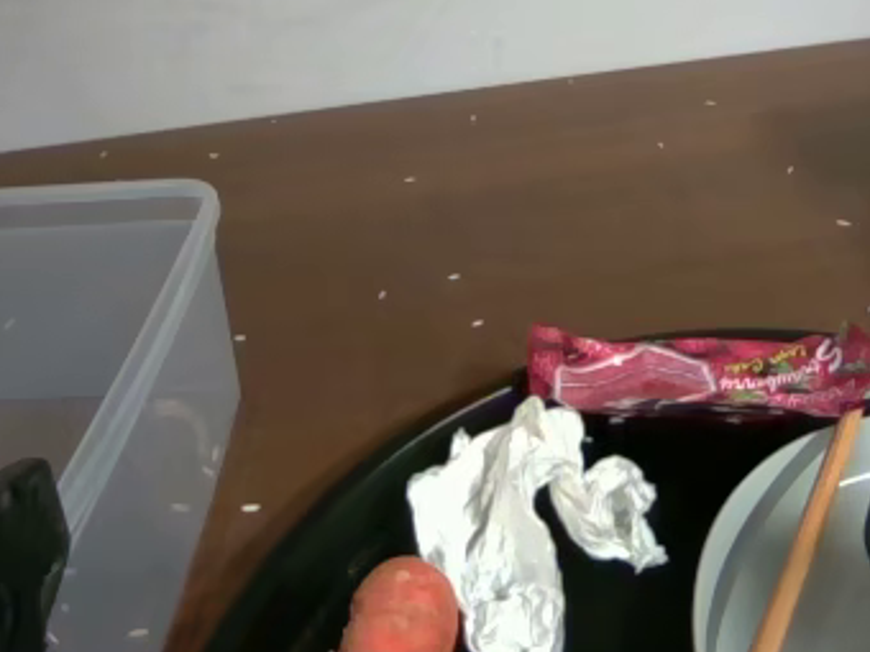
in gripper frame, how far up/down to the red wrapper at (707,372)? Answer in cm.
It's 12.0 centimetres down in the gripper's frame.
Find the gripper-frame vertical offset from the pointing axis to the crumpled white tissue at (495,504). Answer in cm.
You'd move 13.7 centimetres down.
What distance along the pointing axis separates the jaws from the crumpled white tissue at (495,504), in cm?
Roughly 13.2 centimetres.
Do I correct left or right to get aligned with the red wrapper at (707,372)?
For the red wrapper at (707,372), it's right.
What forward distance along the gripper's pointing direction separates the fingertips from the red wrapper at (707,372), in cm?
About 18.2 centimetres along the axis.
